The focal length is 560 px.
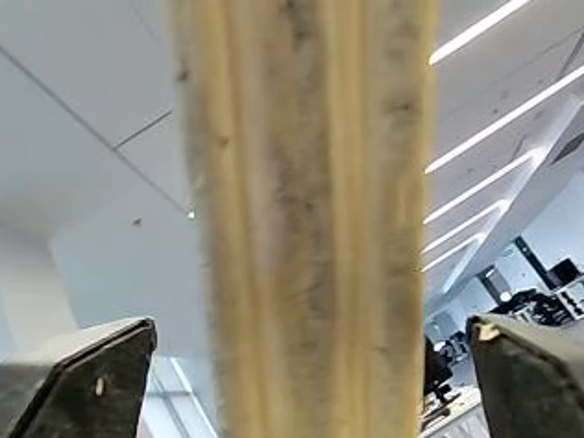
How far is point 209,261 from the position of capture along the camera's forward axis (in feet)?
0.265

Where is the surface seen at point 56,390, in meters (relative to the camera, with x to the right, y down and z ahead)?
(-0.029, 0.022, 0.069)

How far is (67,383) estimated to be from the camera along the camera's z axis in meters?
0.072

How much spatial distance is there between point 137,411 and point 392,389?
0.046 m

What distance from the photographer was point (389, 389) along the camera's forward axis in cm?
8.3

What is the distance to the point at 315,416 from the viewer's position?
0.084 metres

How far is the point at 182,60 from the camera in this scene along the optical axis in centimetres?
8.0

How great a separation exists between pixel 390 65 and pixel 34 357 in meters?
0.062

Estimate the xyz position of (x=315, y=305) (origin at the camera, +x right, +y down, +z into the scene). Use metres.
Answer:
(0.003, 0.013, 0.082)

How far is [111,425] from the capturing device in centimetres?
8.6

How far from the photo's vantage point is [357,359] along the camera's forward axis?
8.3cm

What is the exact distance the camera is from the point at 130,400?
0.093 metres

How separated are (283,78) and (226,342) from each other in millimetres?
38

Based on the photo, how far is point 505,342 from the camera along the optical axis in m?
0.089

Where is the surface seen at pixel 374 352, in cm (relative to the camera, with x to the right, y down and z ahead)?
(1.2, 2.0, 8.3)
